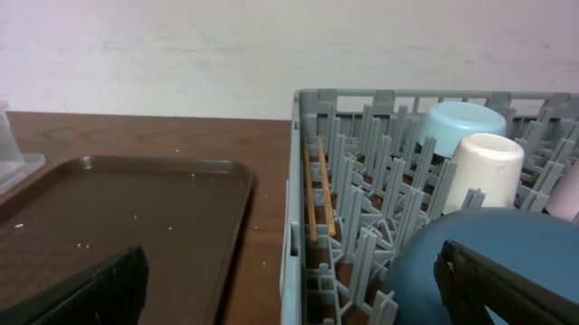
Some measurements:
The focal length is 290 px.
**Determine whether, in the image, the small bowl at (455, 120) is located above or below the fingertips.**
Above.

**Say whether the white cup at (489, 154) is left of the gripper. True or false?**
False.

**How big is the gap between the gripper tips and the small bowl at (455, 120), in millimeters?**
379 millimeters.

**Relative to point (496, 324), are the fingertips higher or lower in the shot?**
Higher.

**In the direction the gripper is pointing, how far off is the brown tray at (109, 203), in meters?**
0.247 meters.

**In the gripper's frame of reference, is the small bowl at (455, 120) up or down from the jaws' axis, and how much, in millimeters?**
40 millimeters down.

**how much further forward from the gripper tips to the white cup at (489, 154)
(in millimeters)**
191 millimeters.

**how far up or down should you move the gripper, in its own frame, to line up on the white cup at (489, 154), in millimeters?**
41 millimeters down.

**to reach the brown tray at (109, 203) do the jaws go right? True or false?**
False.

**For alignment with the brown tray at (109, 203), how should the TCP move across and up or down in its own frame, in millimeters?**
231 millimeters left, then 135 millimeters down.

